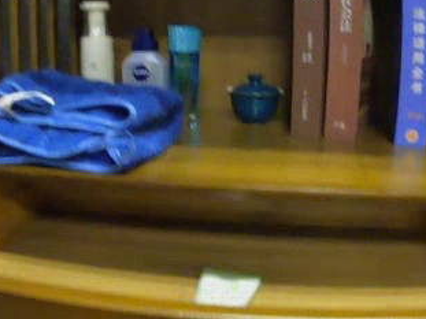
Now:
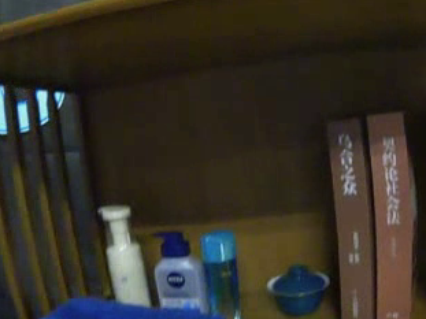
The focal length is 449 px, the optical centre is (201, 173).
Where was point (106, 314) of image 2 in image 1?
[71, 83]
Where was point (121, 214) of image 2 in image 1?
[100, 6]
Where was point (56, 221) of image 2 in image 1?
[41, 20]
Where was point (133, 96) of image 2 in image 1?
out of view
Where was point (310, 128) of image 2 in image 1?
out of view
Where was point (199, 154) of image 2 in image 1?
out of view
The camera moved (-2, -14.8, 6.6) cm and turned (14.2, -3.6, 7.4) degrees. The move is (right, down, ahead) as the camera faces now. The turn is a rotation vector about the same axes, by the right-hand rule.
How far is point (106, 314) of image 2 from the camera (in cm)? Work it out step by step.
Same point in image 1: (71, 83)
Lens distortion: too large to triangulate
Estimated depth ≈ 45.0 cm
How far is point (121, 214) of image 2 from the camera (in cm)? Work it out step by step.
Same point in image 1: (100, 6)
Lens distortion: too large to triangulate
Estimated depth ≈ 53.8 cm
